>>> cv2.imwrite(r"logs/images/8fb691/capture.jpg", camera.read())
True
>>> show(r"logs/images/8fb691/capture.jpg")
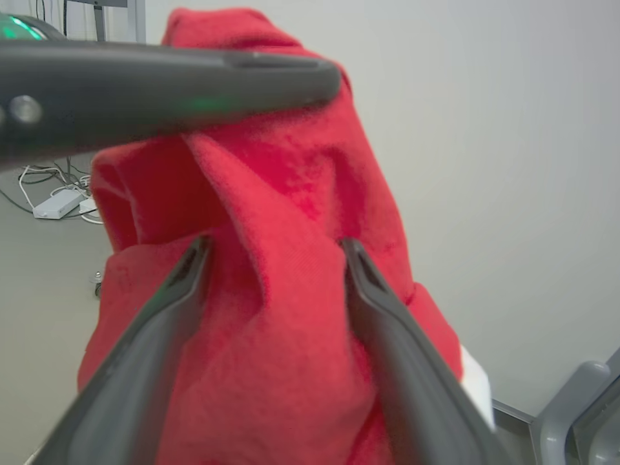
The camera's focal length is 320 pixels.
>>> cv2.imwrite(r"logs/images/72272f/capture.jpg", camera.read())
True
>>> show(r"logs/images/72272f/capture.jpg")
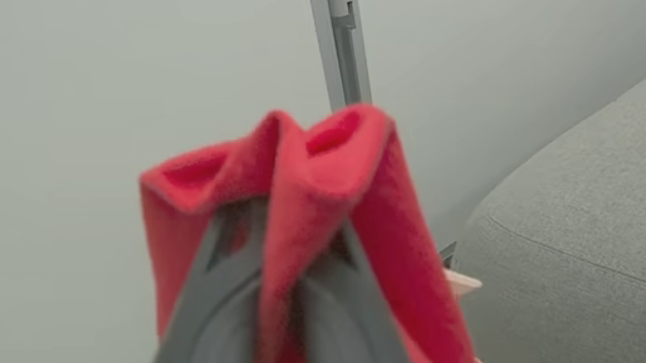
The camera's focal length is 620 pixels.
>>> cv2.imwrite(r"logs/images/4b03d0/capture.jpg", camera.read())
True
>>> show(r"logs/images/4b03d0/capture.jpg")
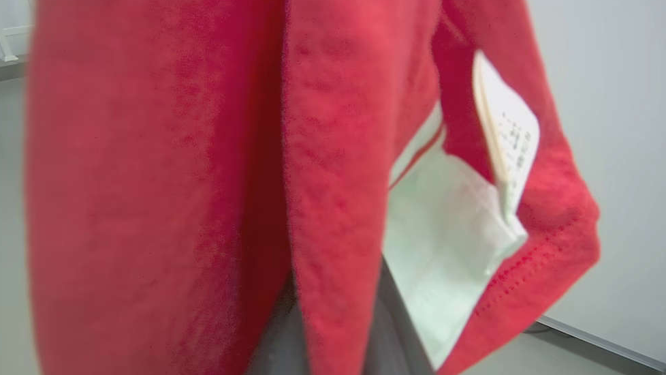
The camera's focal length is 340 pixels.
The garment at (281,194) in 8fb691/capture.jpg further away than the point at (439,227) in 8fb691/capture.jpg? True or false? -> false
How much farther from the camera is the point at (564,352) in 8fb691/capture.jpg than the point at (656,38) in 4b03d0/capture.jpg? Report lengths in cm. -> 18.2 centimeters
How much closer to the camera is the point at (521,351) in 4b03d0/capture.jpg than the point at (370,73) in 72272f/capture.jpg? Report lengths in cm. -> 19.5 centimeters
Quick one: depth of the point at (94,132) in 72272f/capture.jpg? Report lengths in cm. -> 55.4 centimeters
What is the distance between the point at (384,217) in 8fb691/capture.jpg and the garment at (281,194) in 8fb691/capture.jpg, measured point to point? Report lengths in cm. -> 3.7 centimeters
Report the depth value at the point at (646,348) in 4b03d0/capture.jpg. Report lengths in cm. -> 48.8 centimeters
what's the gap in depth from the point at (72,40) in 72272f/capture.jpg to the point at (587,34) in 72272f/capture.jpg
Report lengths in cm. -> 59.7 centimeters
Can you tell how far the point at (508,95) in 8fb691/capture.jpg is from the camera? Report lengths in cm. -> 43.6 centimeters
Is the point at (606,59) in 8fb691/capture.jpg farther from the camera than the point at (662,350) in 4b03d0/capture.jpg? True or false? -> false
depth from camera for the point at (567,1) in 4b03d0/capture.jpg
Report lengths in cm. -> 38.1 centimeters
